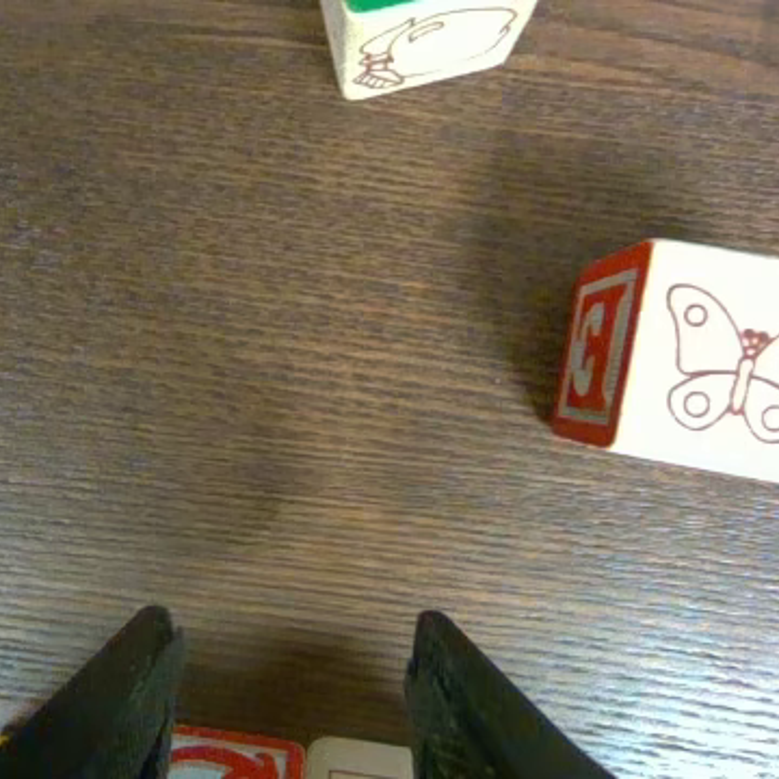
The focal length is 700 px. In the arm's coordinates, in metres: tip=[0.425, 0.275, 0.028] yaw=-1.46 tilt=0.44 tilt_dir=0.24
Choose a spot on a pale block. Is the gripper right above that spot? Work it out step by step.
Pale block: pixel (719, 336)
Going straight down, the gripper lands at: (300, 576)
Offset right in the image ≈ 0.060 m
Offset up in the image ≈ 0.043 m
Image right, in the arm's axes = (cos(yaw), sin(yaw)) = (cos(-1.46), sin(-1.46)) = (0.111, -0.994)
Image up, in the arm's axes = (-sin(yaw), cos(yaw)) = (0.994, 0.111)
Move = offset right × image right + offset up × image up = 0.060 × (0.111, -0.994) + 0.043 × (0.994, 0.111) = (0.049, -0.055) m
Goal = tip + move = (0.425, 0.275) + (0.049, -0.055) = (0.474, 0.220) m
Length of the move = √(0.049² + (-0.055)²) = 0.074 m
Lined up (within 0.02 m)? 0.074 ≥ 0.02, so no
